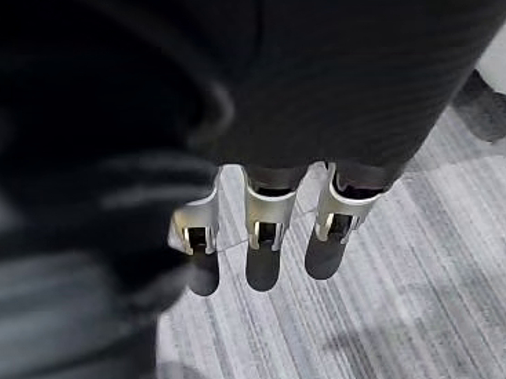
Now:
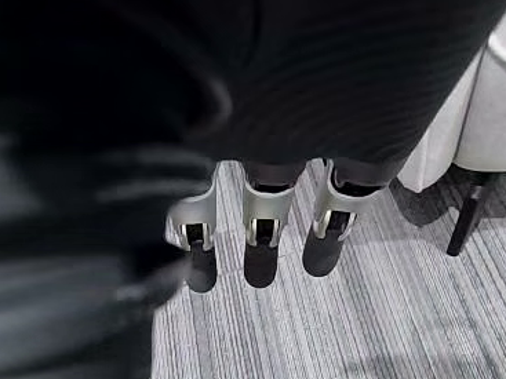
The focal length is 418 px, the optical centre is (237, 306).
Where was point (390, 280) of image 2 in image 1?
[471, 202]
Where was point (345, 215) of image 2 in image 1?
on the gripper
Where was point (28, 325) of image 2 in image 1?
on the gripper
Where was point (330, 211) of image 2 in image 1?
on the gripper
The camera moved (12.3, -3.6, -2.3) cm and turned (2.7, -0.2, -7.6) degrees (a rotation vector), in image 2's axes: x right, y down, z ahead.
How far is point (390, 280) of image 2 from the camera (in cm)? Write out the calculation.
In image 1: (471, 202)
Lens distortion: small
Corrected for the turn = (471, 202) rotated by (-2.7, 0.2, 7.6) degrees = (481, 254)
Shift in x = 481 - 390 = 91 px
Pixels from centre = 481 - 237 = 244 px
Depth = (focal length * move right - pixels from centre * move ahead) / shift = (418 * 12.3 - 244 * (-2.3)) / 91 = (5141.4 - (-561.2)) / 91 = 5702.6 / 91 = 62.7 cm
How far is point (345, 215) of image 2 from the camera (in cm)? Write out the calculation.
In image 1: it moves with the camera, so can't triangulate
Depth by eye ≈ 15.2 cm
